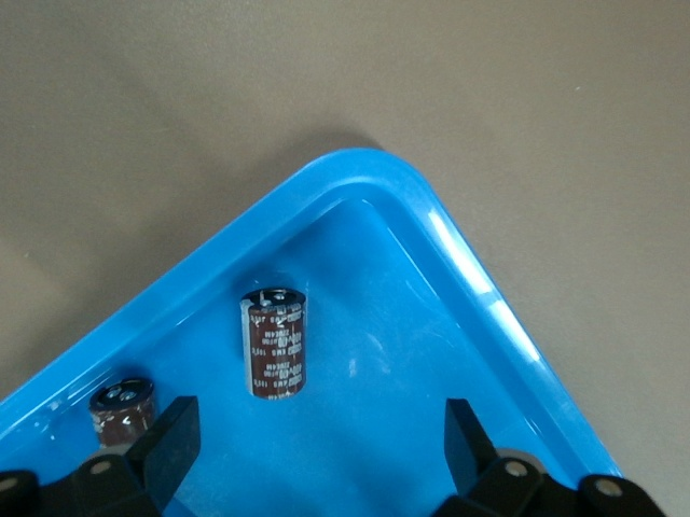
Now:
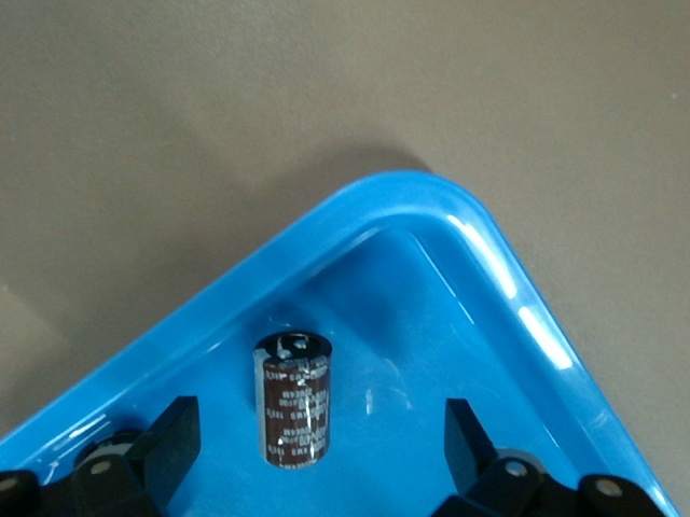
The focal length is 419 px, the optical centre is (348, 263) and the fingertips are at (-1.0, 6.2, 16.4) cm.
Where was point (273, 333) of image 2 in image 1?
[256, 289]
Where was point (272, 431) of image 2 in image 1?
[256, 367]
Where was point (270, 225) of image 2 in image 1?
[251, 197]
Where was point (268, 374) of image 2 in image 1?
[253, 318]
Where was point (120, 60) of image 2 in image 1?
[124, 61]
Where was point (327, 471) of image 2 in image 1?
[304, 409]
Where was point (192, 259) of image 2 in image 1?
[186, 227]
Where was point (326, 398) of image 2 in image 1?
[301, 339]
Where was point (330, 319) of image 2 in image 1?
[304, 277]
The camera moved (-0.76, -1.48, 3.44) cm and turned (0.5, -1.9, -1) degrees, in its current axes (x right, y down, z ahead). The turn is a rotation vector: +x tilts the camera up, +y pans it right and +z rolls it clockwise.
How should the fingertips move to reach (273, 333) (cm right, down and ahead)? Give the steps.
Match in image 1: (256, 289)
Lens distortion: small
Corrected for the turn = (256, 289) rotated by (-0.5, 1.9, 1) degrees = (270, 291)
Disparity in y = 291 − 333 = -42 px
Pixels from centre = 291 − 263 = 28 px
Depth = (focal length × move down − pixels from centre × move ahead) / disparity = (419 × (-1.48) − 28 × 3.44) / (-42) = (-620.12 − 96.32) / (-42) = -716.44 / (-42) = 17.1 cm
Right of the camera = (x − centre x) × depth / focal length = (273 − 348) × 17.1 / 419 = -3.1 cm
Down from the camera = (y − centre y) × depth / focal length = (333 − 263) × 17.1 / 419 = 2.9 cm
From the fingertips = (right, down, depth) − fingertips = (-3.1, 2.9, 17.1) − (-1.0, 6.2, 16.4) = (-2.1, -3.3, 0.7) cm
Between the fingers? no
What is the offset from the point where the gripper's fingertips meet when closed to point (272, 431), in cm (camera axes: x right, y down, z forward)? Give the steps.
Match in image 1: (256, 367)
Lens distortion: small
Corrected for the turn = (256, 367) rotated by (-0.5, 1.9, 1) degrees = (268, 369)
Disparity in y = 369 − 431 = -62 px
Pixels from centre = 369 − 263 = 106 px
Depth = (focal length × move down − pixels from centre × move ahead) / disparity = (419 × (-1.48) − 106 × 3.44) / (-62) = (-620.12 − 364.64) / (-62) = -984.76 / (-62) = 15.9 cm
Right of the camera = (x − centre x) × depth / focal length = (272 − 348) × 15.9 / 419 = -2.9 cm
Down from the camera = (y − centre y) × depth / focal length = (431 − 263) × 15.9 / 419 = 6.4 cm
From the fingertips = (right, down, depth) − fingertips = (-2.9, 6.4, 15.9) − (-1.0, 6.2, 16.4) = (-1.9, 0.2, -0.5) cm
Between the fingers? yes
